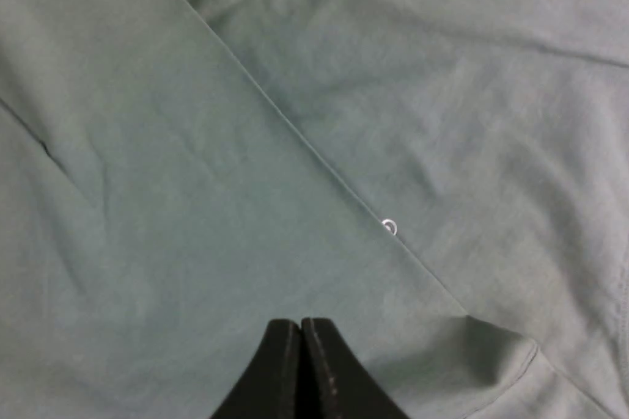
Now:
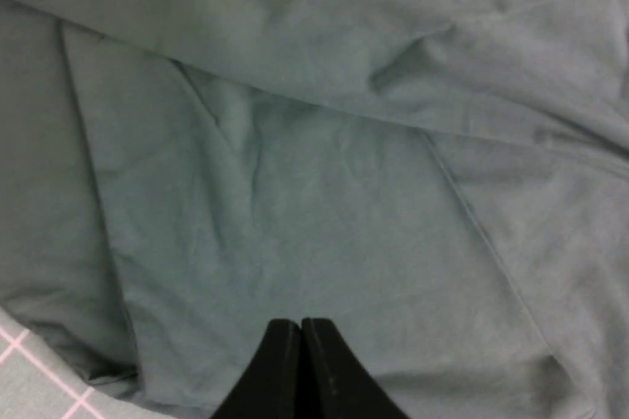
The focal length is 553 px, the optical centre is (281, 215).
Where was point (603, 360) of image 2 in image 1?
[560, 247]
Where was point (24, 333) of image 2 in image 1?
out of view
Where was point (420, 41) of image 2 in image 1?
out of view
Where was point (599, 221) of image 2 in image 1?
[517, 98]
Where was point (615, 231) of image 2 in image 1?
[537, 106]
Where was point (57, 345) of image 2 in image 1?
out of view
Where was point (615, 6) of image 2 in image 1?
out of view
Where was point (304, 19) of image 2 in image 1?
out of view
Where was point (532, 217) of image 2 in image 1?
[444, 108]
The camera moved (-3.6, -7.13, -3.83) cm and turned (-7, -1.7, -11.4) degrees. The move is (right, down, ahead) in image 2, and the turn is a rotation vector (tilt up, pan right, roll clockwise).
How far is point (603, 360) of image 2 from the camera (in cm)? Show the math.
Match in image 1: (560, 247)
Lens distortion: small
With the camera's turn undone = (560, 247) rotated by (7, 1.7, 11.4) degrees = (574, 237)
Shift in y = 237 - 360 = -123 px
Pixels from centre = 237 - 215 = 22 px
Depth = (focal length * move down - pixels from centre * move ahead) / shift = (553 * (-7.13) - 22 * (-3.83)) / (-123) = (-3942.89 - (-84.26)) / (-123) = -3858.63 / (-123) = 31.4 cm
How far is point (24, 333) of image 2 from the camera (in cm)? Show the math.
Match in image 1: out of view, so can't triangulate
Depth: about 30.7 cm
